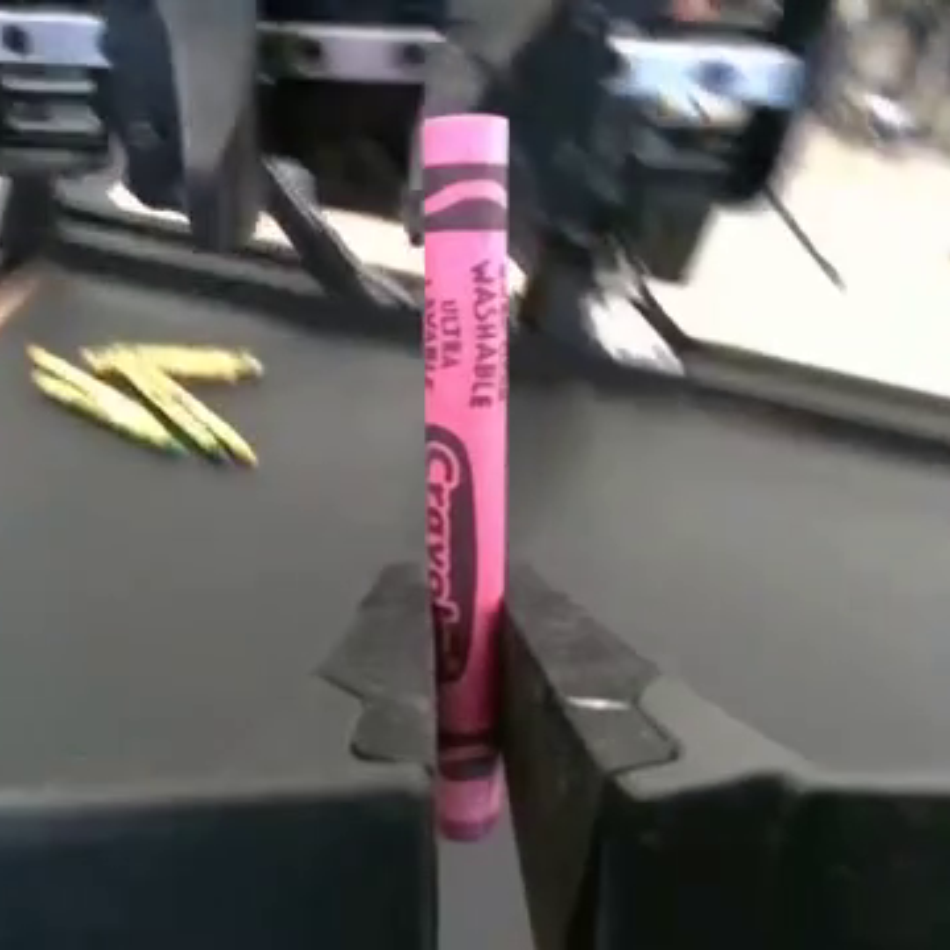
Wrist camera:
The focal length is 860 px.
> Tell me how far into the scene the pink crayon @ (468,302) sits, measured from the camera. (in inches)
3.5 in
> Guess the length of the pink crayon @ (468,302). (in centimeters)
8.0 cm
